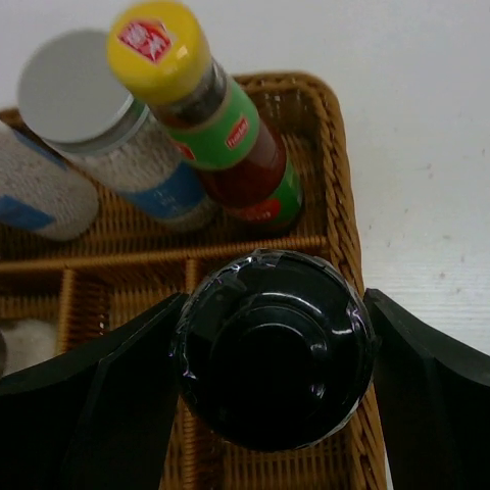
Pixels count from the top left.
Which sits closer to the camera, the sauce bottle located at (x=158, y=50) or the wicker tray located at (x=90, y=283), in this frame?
sauce bottle
